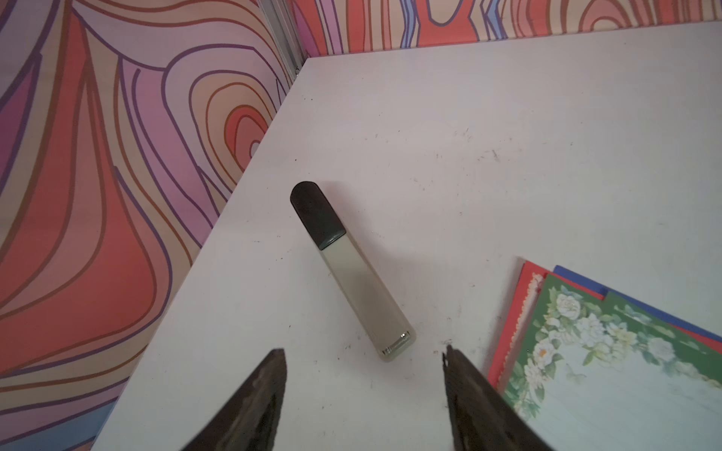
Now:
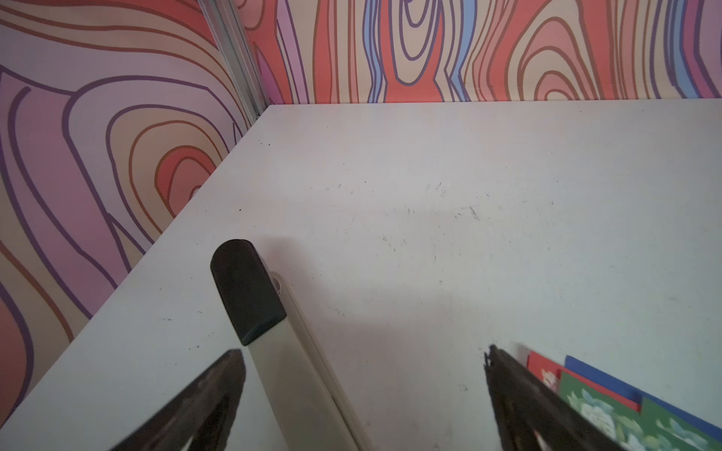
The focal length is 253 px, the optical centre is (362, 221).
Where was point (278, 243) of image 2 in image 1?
[329, 186]
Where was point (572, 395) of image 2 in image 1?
[552, 288]
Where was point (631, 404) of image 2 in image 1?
[598, 295]
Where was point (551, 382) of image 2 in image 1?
[538, 281]
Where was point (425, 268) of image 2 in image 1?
[448, 203]
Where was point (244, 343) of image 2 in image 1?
[320, 248]
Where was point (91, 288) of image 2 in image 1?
[198, 226]
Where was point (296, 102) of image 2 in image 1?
[331, 53]
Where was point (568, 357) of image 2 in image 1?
[557, 266]
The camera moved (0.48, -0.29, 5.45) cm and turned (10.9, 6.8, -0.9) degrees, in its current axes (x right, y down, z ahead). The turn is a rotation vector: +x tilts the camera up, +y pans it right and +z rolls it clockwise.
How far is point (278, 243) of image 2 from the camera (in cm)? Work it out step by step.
Same point in image 1: (329, 186)
Lens distortion: small
Corrected for the turn = (329, 186) rotated by (-10.9, -6.8, 0.9) degrees = (298, 233)
Parallax in x = 298 - 278 = 20 px
Pixels from centre = 298 - 362 = -64 px
Depth = (focal length * move right - pixels from centre * move ahead) / parallax = (253 * 0.48 - (-64) * 5.45) / 20 = (121.44 - (-348.8)) / 20 = 470.24 / 20 = 23.5 cm
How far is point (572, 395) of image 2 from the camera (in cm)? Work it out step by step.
Same point in image 1: (552, 288)
Lens distortion: small, but non-square pixels can throw off triangulation
Depth by eye ≈ 13.8 cm
